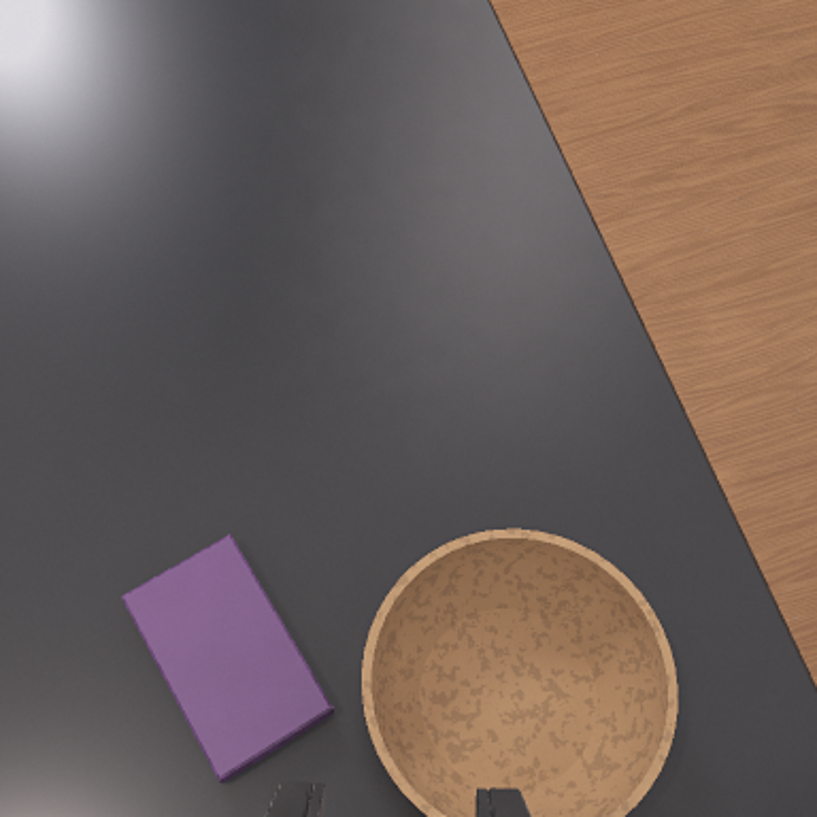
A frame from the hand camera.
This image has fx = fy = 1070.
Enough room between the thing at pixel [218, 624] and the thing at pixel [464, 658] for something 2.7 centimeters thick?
No.

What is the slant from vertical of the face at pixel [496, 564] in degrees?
Approx. 28°.

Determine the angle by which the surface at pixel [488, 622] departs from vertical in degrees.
Approx. 89°.

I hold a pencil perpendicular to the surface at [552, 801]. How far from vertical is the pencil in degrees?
Approx. 48°.

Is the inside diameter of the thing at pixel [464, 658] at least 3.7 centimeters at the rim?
Yes.

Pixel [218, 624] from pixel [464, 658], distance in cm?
Approx. 7.3 centimeters.

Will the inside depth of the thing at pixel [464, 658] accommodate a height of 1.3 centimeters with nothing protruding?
Yes.

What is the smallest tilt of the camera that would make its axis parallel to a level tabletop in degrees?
Approx. 66°.

